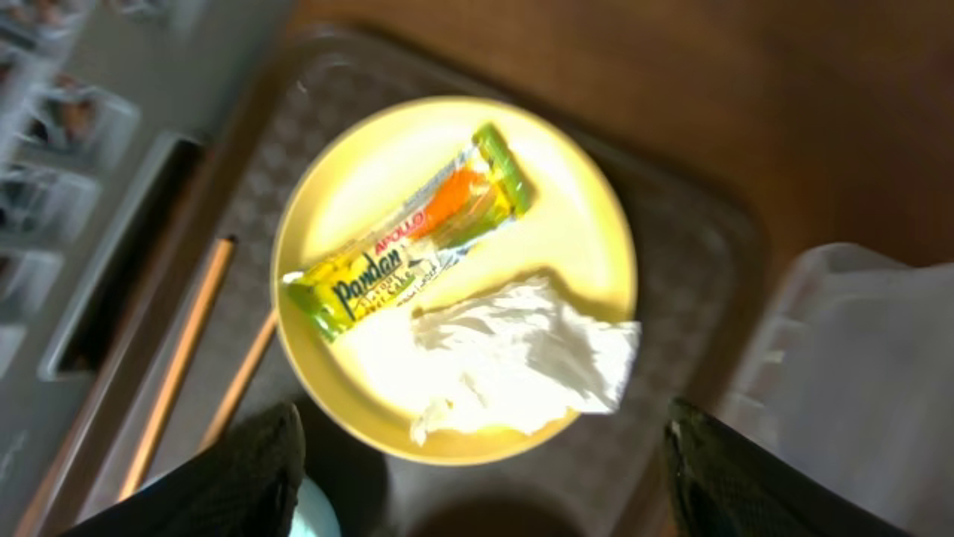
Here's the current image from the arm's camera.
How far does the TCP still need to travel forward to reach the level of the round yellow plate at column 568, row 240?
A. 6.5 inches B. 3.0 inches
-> A
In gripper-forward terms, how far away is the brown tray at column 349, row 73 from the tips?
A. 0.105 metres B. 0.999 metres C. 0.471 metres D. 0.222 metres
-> D
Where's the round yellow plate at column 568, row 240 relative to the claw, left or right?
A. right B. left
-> A
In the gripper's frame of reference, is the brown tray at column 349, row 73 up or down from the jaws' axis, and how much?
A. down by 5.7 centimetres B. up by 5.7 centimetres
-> B
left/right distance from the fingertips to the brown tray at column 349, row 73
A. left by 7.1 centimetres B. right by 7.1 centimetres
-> A
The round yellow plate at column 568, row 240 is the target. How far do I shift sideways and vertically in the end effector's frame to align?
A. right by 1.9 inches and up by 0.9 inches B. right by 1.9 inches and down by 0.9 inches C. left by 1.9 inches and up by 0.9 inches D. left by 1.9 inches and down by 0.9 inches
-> B
